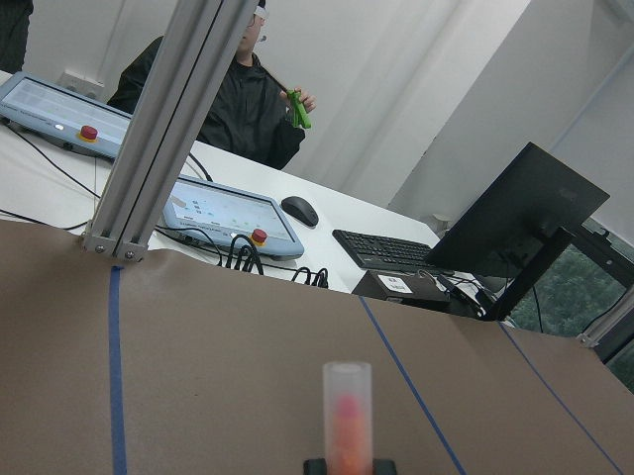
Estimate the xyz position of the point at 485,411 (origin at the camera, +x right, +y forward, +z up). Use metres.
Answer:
(0.254, 0.692, -0.259)

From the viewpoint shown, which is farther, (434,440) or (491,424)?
(491,424)

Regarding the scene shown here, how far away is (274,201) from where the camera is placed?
1.097 meters

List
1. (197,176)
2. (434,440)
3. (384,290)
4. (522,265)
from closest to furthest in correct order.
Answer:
(434,440)
(384,290)
(197,176)
(522,265)

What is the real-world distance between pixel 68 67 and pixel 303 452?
2226mm

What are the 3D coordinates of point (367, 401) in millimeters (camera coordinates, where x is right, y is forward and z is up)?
(16, 147, -52)

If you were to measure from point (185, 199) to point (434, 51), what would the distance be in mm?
1863

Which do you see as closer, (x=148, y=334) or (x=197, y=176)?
(x=148, y=334)

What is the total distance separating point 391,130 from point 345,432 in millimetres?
2444

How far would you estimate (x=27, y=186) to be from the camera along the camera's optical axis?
731mm

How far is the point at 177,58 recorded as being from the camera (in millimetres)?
432

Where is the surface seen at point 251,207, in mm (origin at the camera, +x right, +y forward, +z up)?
(-146, 1016, 71)

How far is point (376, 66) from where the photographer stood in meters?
2.517

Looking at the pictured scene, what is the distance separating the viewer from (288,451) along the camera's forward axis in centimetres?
44.6

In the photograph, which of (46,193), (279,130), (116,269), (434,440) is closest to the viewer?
(116,269)

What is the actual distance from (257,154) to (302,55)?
1.038 meters

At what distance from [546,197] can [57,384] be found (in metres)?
0.987

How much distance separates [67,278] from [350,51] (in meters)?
2.263

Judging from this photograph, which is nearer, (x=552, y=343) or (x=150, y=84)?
(x=150, y=84)

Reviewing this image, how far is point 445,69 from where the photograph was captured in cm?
225.0

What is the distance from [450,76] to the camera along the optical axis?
7.311 feet

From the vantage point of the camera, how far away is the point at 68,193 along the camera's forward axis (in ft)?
2.538

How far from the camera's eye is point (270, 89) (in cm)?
164.0
